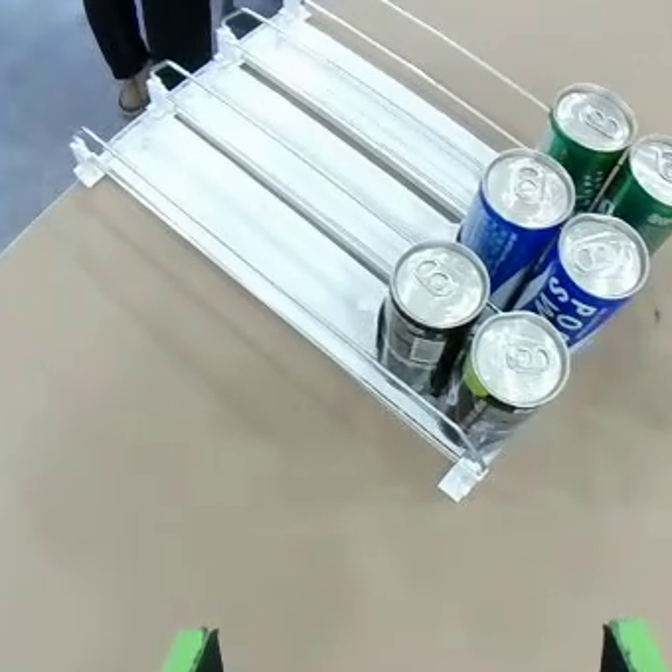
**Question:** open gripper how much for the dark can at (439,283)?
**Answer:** It's about 4.5 centimeters across.

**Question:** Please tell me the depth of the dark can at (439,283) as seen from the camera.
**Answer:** 36.7 centimeters, roughly.

